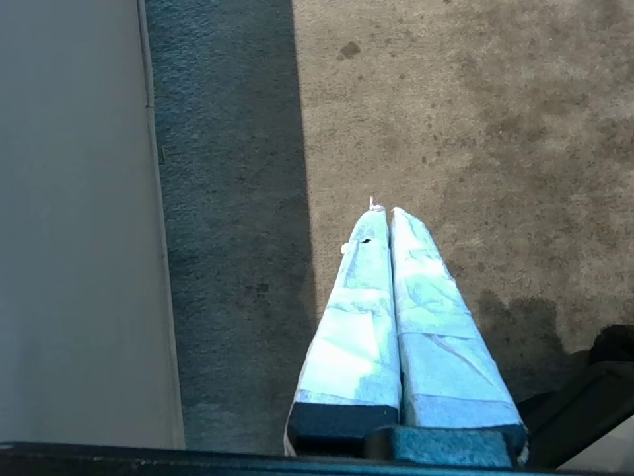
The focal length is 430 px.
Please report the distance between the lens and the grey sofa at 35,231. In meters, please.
approx. 0.240 meters
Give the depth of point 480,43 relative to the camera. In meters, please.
approx. 0.535 meters
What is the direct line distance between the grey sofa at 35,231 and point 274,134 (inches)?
approx. 14.3 inches
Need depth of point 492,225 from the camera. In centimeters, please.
approx. 54.1 centimeters
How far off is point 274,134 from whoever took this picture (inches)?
approx. 22.2 inches
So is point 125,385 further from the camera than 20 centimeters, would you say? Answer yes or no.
yes
